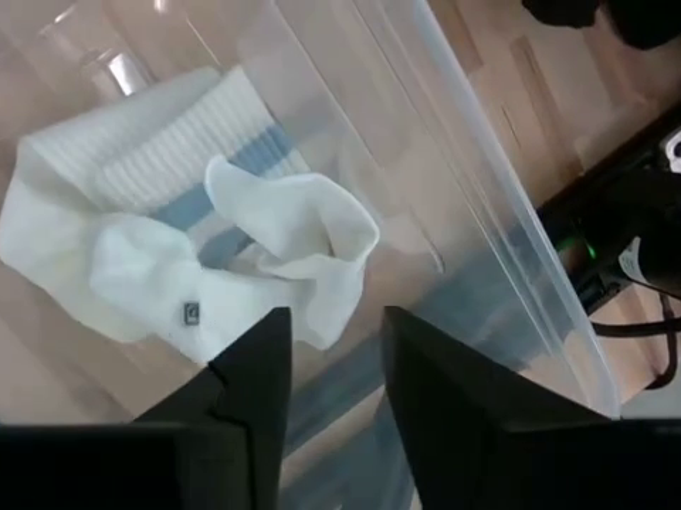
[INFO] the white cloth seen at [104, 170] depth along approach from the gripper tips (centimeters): 10.4
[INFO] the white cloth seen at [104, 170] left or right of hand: left
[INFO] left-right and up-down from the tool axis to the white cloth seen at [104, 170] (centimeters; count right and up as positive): -9.8, 2.0
